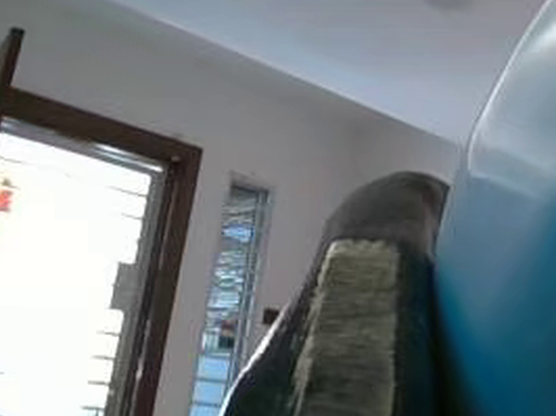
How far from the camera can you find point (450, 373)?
0.225 ft

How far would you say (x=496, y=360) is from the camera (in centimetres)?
6.5

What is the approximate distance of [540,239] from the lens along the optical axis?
0.060 meters

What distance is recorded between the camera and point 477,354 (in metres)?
0.066

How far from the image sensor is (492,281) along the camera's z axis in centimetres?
6.5
